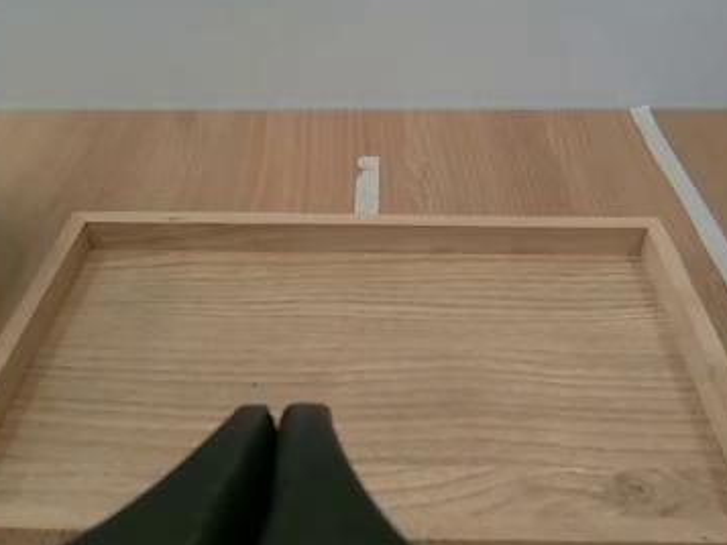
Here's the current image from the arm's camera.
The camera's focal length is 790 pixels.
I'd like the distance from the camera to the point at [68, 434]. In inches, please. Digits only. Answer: 10.7
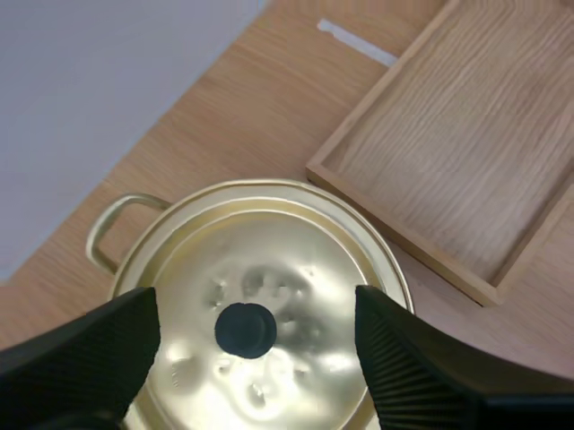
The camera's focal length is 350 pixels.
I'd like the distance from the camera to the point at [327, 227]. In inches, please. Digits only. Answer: 7.8
